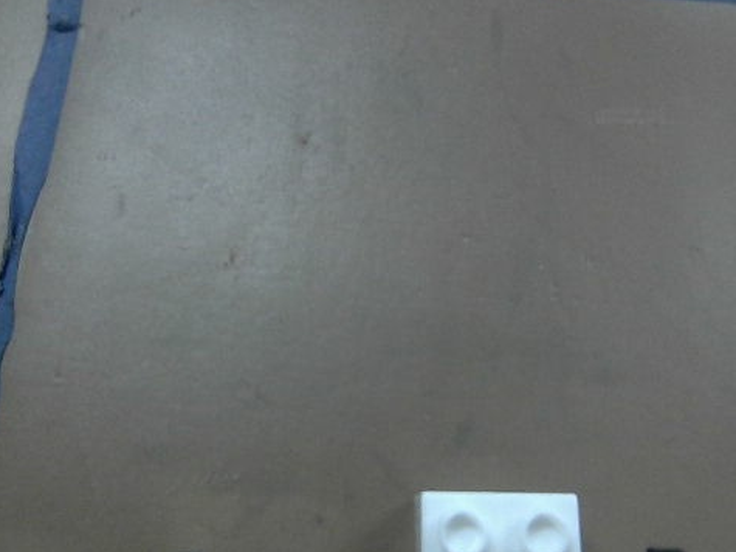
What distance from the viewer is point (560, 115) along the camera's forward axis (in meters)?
0.196

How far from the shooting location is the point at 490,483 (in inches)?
6.48

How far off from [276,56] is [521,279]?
0.090 metres

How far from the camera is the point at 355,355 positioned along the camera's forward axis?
17.4cm

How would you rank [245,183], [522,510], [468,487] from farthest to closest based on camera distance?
[245,183] > [468,487] > [522,510]

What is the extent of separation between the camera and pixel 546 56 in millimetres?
202

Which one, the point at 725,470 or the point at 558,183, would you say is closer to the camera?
the point at 725,470

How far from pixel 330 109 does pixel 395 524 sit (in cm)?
10.8

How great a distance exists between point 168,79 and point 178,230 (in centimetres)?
4.4

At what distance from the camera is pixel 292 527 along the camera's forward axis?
0.160 metres

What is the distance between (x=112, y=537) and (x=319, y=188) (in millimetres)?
97

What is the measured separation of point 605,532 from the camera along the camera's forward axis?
16.1 centimetres

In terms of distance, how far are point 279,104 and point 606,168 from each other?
0.088 m

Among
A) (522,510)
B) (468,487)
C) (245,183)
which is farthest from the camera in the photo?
(245,183)

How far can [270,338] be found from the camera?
175mm

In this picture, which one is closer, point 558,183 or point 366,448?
point 366,448

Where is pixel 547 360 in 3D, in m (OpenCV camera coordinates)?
(0.044, 0.021, 0.174)

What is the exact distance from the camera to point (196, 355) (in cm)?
17.3

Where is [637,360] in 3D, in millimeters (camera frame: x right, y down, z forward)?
(66, 21, 174)

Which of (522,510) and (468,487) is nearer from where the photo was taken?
(522,510)

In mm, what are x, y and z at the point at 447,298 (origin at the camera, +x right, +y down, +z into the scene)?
(20, 6, 179)

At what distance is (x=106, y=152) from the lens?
0.190m

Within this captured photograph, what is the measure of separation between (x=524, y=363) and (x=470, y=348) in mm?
14
